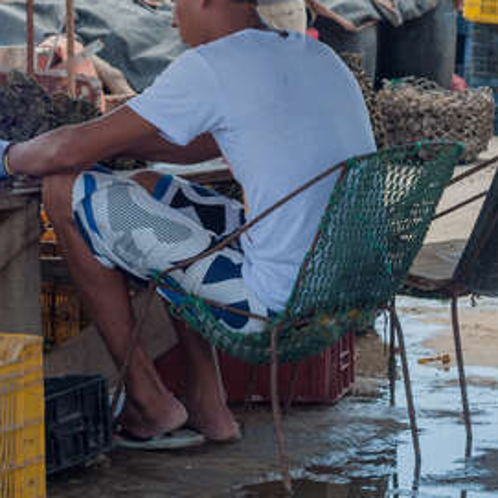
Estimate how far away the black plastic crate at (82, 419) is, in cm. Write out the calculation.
Edges: (78, 374), (78, 467)
Physical size ≈ 25.0 cm
Apparent size = 467 - 374 = 93 px
Focal length ≈ 1440 px
Depth = focal length * physical size / apparent size = 1440 * 25.0 / 93 = 387.1 cm
